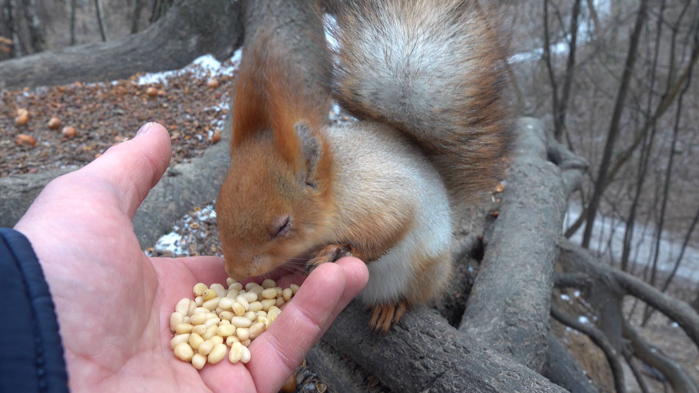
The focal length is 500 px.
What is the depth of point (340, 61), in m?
0.297
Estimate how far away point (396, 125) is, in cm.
30.0
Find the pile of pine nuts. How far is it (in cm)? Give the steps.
Pixel: (224, 320)
Opposite edges: (170, 347), (297, 285)
Size in pixels = √((297 - 170)² + (347 - 285)²) = 141 px
True size ≈ 7.0 cm
Depth = focal length · true size / size in pixels = 500 · 7.0 / 141 = 24.8 cm
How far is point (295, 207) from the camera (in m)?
0.242
